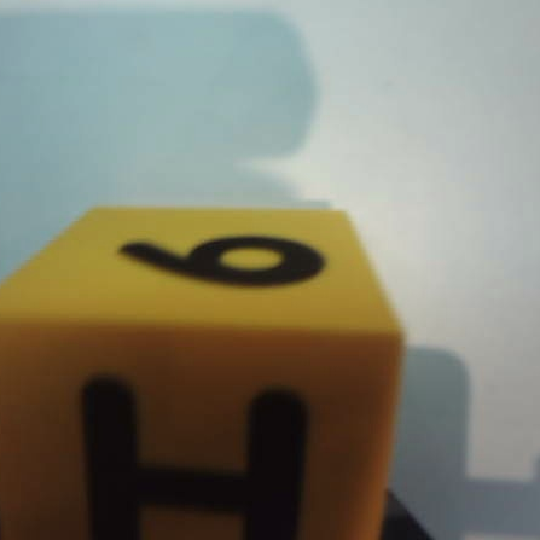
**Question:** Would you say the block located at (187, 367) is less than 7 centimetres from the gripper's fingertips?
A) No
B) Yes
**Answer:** B) Yes

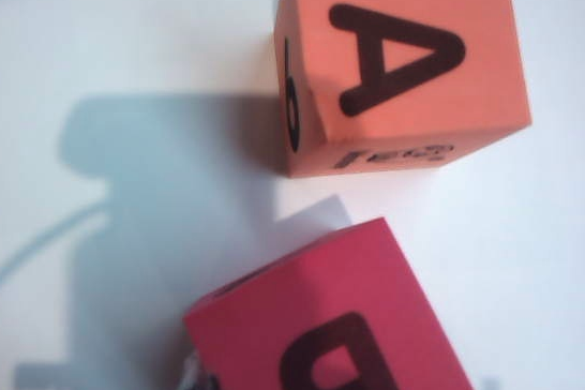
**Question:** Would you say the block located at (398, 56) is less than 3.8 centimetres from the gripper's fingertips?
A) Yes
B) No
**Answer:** B) No

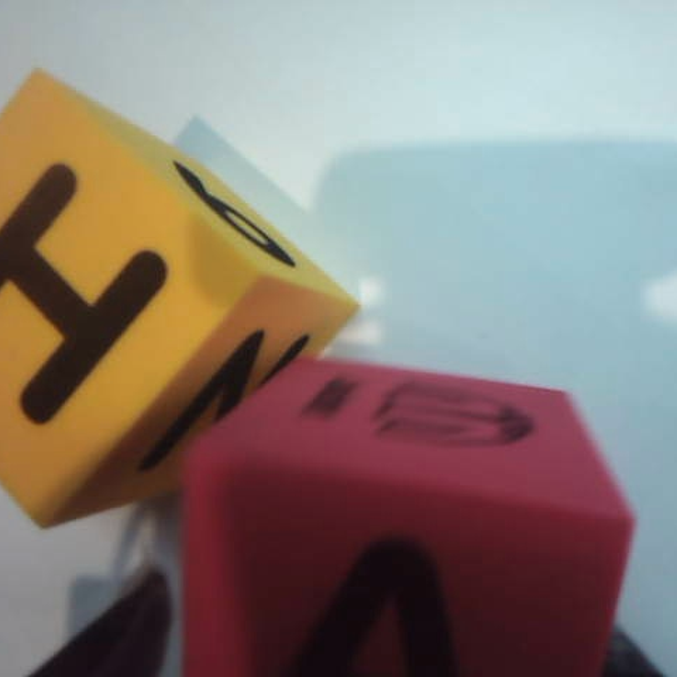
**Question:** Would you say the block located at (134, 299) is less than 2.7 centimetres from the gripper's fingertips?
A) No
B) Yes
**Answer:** A) No

